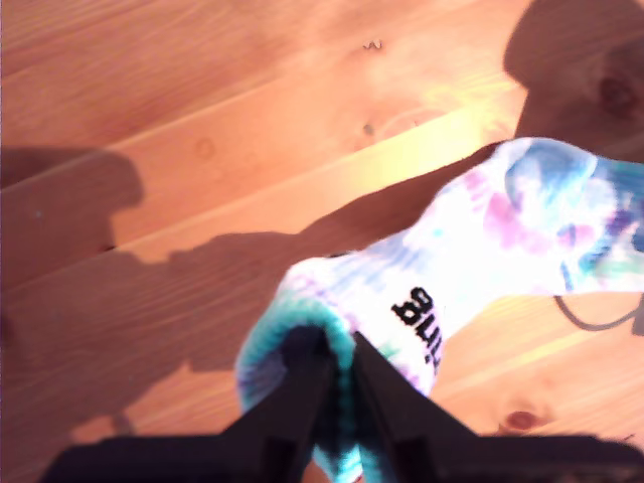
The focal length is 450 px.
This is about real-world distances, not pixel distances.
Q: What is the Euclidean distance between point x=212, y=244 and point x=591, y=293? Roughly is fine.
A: 210 millimetres
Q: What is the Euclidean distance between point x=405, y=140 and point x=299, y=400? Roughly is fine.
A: 175 millimetres
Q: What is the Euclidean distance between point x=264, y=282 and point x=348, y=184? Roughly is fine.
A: 68 millimetres
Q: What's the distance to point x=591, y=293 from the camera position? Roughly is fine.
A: 257 millimetres
